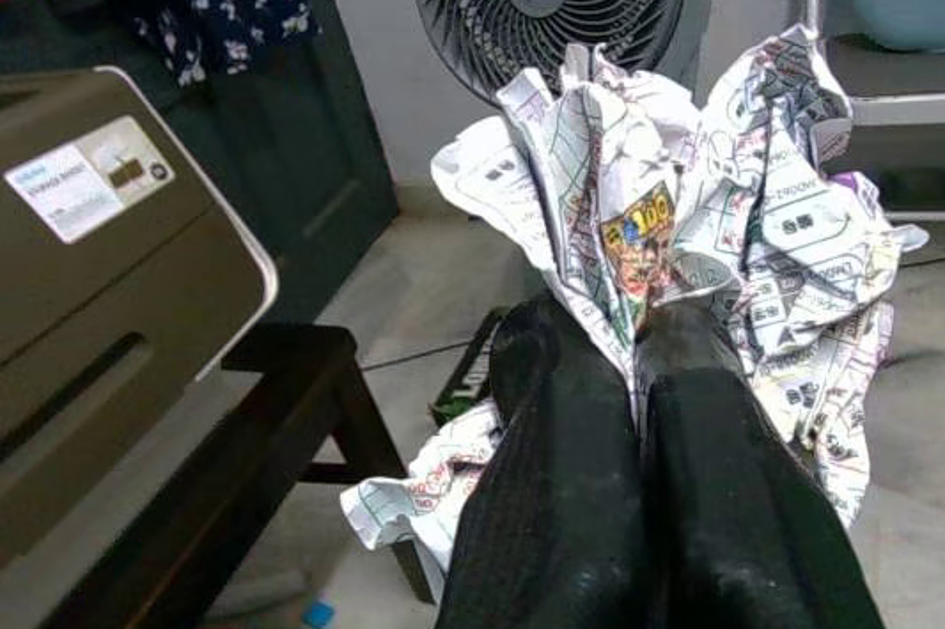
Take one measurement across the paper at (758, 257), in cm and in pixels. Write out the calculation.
Actual span ≈ 6.9 cm
Edge pixels: (569, 48), (869, 381)
Span in the image = √((869 − 569)² + (381 − 48)²) = 448 px
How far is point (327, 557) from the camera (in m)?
0.960
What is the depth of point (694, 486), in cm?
6.2
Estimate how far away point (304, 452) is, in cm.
61.3
